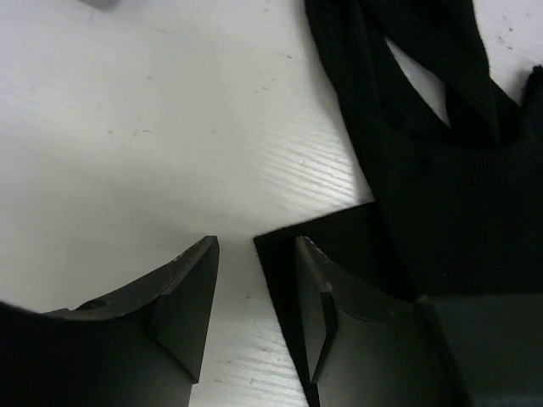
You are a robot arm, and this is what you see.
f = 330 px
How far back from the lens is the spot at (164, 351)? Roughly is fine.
Roughly 80 millimetres from the viewpoint.

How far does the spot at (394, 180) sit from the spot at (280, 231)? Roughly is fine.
roughly 57 millimetres

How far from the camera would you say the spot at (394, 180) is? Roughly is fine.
Maybe 150 millimetres.

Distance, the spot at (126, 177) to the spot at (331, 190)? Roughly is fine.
My estimate is 95 millimetres.

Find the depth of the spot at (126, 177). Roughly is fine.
Estimated at 149 millimetres.

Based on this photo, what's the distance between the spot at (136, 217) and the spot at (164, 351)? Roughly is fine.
About 84 millimetres.

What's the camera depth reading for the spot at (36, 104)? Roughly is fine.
143 millimetres or so.

